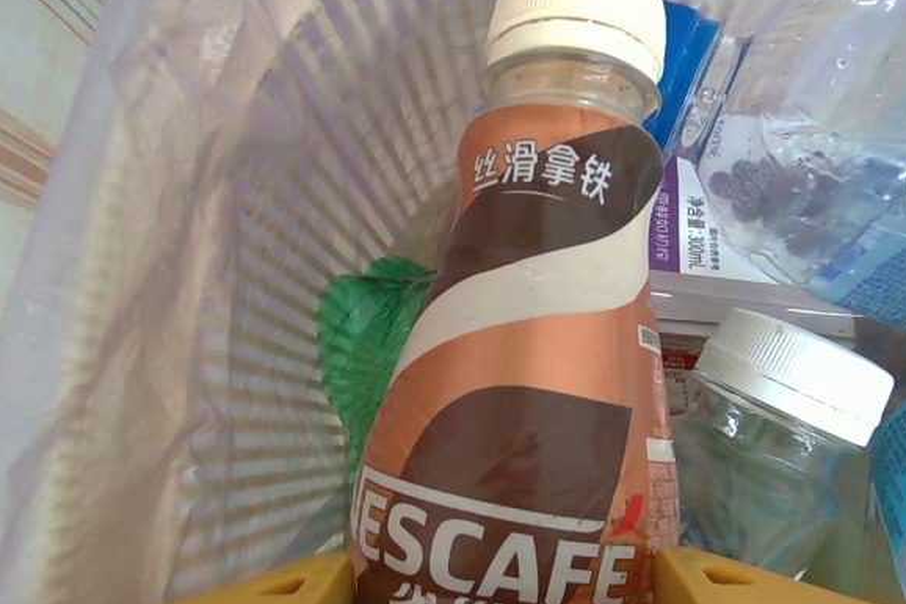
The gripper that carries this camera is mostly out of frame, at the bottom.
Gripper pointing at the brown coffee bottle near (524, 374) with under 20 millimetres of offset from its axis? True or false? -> false
